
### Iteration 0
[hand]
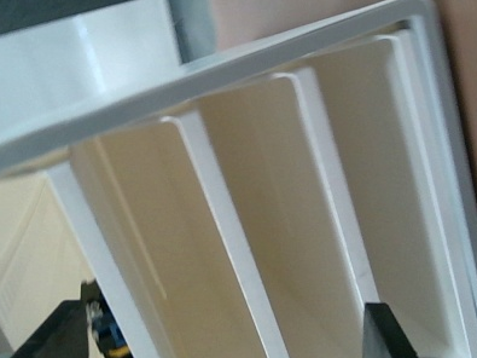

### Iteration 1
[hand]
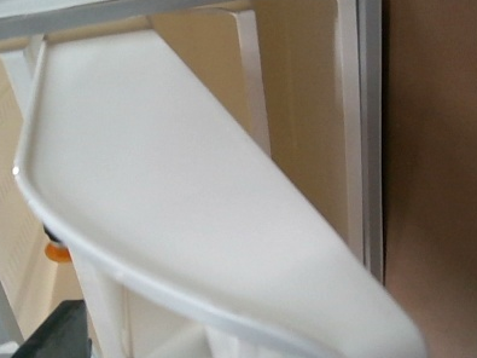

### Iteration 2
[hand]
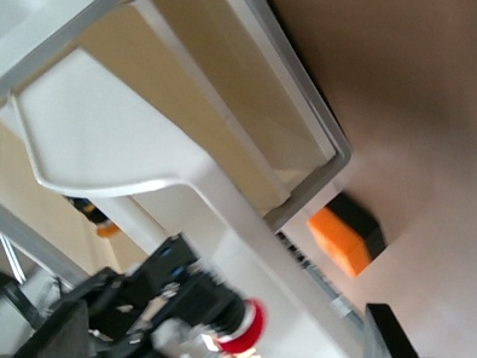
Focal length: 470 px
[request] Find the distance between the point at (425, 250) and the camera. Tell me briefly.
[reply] Roughly 52.3 centimeters.
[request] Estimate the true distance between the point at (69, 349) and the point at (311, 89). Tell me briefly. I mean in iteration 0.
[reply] Best guess: 17.2 centimeters.
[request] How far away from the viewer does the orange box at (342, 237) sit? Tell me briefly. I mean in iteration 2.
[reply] The depth is 61.3 centimeters.
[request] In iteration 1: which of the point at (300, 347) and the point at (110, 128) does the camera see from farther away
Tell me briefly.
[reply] That would be the point at (110, 128).
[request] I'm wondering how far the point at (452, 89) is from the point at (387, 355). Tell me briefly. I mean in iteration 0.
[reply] It's about 20.1 centimeters.
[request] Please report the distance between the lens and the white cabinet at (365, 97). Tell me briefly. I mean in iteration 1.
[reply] Looks like 31.1 centimeters.
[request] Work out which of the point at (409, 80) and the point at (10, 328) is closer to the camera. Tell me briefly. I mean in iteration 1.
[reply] It looks like the point at (409, 80) is nearer.
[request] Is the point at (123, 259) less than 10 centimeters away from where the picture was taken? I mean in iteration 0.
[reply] no
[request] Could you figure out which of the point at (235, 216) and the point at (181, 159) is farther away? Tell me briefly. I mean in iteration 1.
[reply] The point at (181, 159) is more distant.
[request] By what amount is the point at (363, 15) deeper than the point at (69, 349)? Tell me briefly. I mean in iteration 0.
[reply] By about 10.3 centimeters.
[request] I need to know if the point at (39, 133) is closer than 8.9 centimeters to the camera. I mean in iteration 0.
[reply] no
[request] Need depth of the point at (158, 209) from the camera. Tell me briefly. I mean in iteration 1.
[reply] It's about 12.2 centimeters away.
